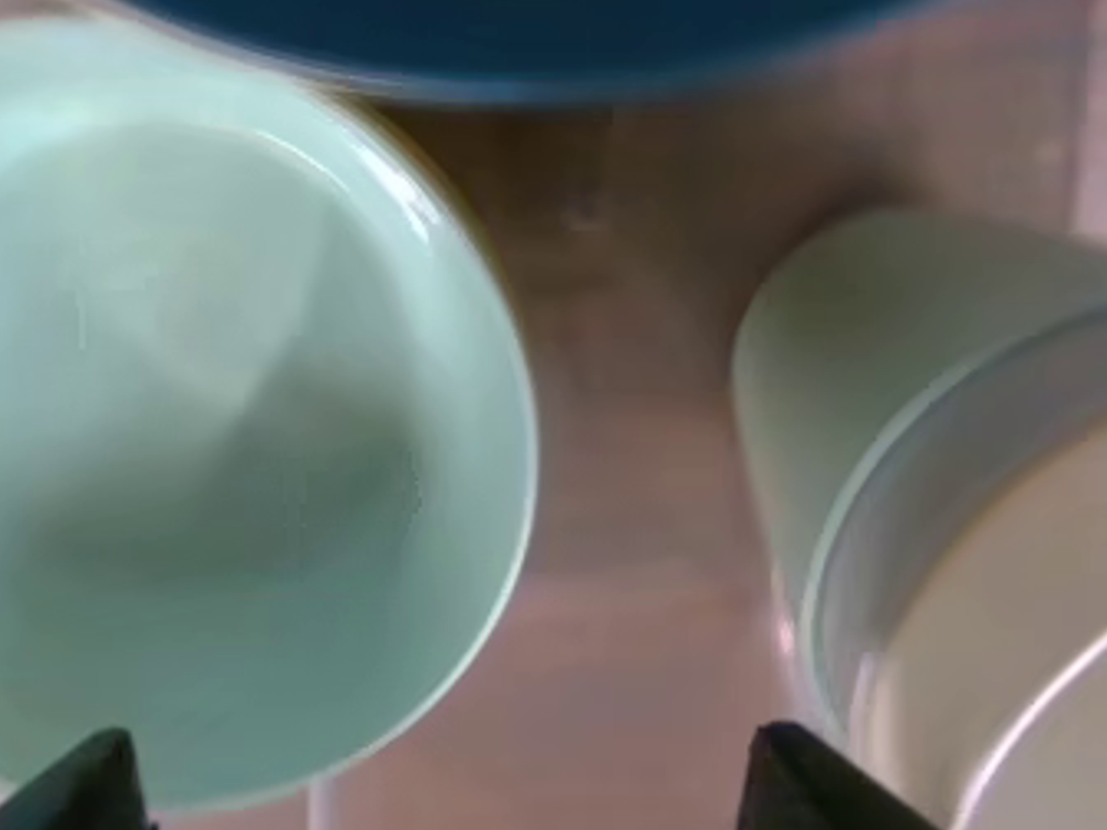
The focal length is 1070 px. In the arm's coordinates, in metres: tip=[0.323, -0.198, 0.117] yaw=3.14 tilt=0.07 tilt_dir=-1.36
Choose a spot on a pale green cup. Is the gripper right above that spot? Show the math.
Pale green cup: at (100, 403)
Going straight down, the gripper lands at: (463, 361)
Gap right in the image ≈ -0.074 m
Gap up in the image ≈ -0.015 m
Image right, in the arm's axes = (cos(yaw), sin(yaw)) = (cos(3.14), sin(3.14)) = (-1.000, 0.002)
Image up, in the arm's axes = (-sin(yaw), cos(yaw)) = (-0.002, -1.000)
Move = gap right × image right + gap up × image up = -0.074 × (-1.000, 0.002) + (-0.015) × (-0.002, -1.000) = (0.074, 0.015) m
New position = tip + move = (0.323, -0.198) + (0.074, 0.015) = (0.397, -0.183) m
Distance to move = √(0.074² + 0.015²) = 0.076 m
Lined up (within 0.02 m)? 0.076 ≥ 0.02, so no
